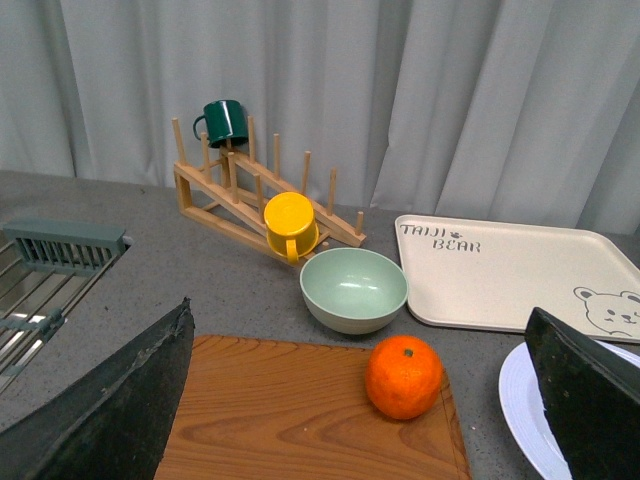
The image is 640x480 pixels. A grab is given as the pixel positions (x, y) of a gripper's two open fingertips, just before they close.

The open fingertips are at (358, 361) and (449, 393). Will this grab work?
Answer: Yes

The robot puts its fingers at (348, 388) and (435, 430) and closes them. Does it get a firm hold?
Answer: No

